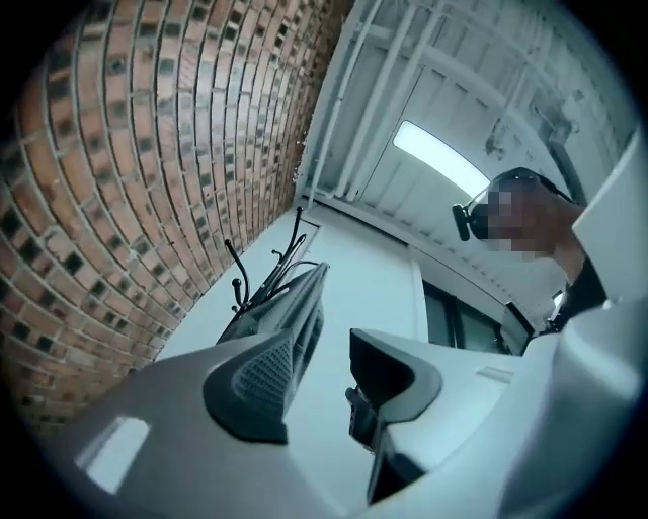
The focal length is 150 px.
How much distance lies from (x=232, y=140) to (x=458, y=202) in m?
1.927

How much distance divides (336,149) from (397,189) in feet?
2.417

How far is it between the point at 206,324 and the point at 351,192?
1452 millimetres

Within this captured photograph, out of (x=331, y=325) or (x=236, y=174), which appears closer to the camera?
(x=236, y=174)

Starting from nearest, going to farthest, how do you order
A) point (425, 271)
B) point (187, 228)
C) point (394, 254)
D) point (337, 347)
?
1. point (187, 228)
2. point (337, 347)
3. point (394, 254)
4. point (425, 271)

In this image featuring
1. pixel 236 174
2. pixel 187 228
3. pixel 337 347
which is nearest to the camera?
pixel 187 228

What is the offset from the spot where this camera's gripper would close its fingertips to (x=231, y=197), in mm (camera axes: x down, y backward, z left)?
(-331, -493, 421)

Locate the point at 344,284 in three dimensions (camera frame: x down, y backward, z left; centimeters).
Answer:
(17.3, -100.9, -14.5)

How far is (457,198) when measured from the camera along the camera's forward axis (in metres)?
1.216

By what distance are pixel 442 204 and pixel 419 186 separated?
332 mm

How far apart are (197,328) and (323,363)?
634 mm

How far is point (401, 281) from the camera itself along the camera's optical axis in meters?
1.195

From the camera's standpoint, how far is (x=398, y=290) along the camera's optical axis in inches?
44.01

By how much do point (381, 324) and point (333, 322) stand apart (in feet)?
1.049

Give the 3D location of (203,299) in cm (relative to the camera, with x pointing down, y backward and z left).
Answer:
(21.6, -67.1, 63.1)

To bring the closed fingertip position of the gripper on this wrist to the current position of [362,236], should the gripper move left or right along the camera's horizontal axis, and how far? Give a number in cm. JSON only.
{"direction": "right", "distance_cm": 37.6}

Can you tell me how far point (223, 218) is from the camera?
617 millimetres

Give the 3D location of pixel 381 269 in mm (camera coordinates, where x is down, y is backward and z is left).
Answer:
(87, -1217, -481)

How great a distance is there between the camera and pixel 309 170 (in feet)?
4.532

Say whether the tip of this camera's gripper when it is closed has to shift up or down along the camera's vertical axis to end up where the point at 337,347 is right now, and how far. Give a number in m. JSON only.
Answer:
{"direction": "down", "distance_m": 0.409}

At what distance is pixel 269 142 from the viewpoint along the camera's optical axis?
639mm

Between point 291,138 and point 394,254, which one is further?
point 394,254

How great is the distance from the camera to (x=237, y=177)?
0.577m

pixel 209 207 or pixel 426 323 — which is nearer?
pixel 209 207

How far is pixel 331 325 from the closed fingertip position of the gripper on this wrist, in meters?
0.761

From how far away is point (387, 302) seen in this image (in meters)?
1.009

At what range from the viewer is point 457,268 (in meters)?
1.503
